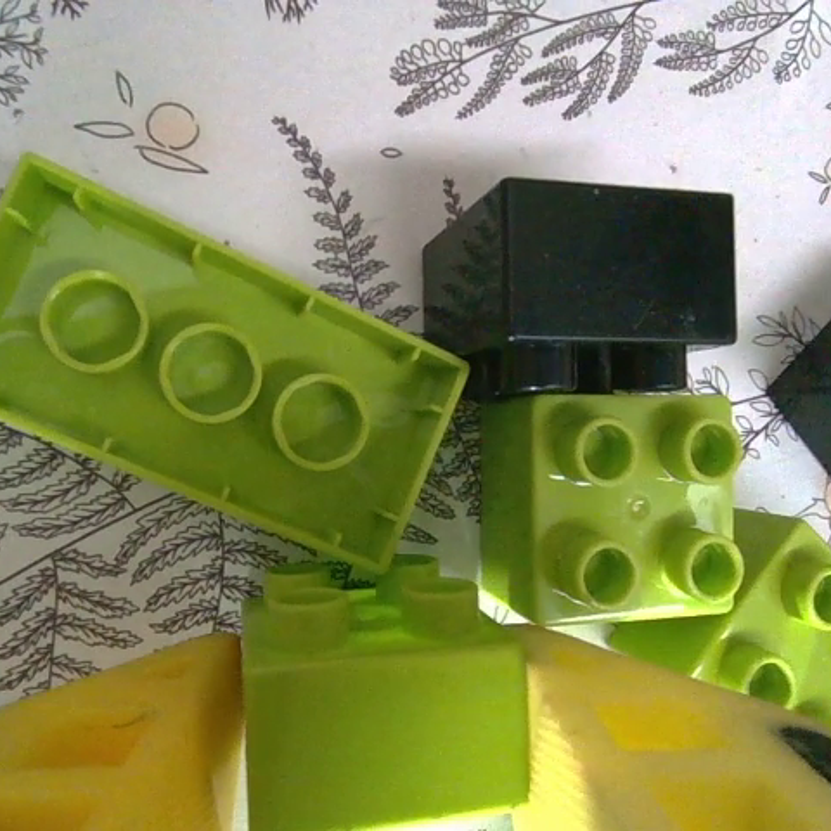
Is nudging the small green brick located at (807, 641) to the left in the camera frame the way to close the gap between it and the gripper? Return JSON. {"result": "yes"}
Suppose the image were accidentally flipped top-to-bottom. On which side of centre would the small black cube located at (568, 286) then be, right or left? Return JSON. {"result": "right"}
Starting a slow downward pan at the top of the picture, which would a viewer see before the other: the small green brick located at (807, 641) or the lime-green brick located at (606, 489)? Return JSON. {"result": "the lime-green brick"}
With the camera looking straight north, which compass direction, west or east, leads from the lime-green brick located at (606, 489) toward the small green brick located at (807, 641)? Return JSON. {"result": "east"}
